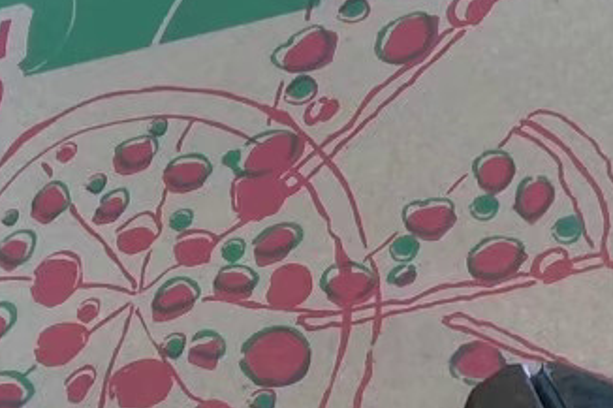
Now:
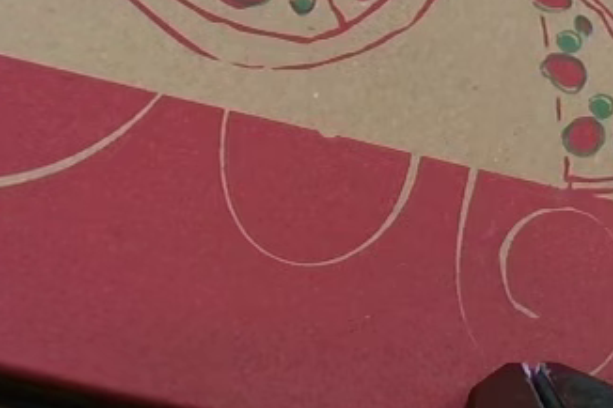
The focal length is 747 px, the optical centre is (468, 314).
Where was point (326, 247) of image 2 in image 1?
out of view
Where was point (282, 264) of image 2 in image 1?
out of view
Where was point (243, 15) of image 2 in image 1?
out of view
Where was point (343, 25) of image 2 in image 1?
out of view
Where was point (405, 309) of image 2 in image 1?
out of view
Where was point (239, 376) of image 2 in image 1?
out of view
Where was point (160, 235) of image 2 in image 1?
out of view
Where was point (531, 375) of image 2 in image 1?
on the gripper
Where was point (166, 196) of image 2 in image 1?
out of view
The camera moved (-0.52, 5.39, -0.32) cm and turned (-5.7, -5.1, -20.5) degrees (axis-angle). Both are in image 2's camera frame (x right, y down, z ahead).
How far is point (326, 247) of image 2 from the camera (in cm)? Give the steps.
Same point in image 1: out of view, so can't triangulate
Depth ≈ 10.5 cm
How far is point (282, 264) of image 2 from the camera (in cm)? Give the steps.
Same point in image 1: out of view, so can't triangulate
Depth ≈ 10.4 cm
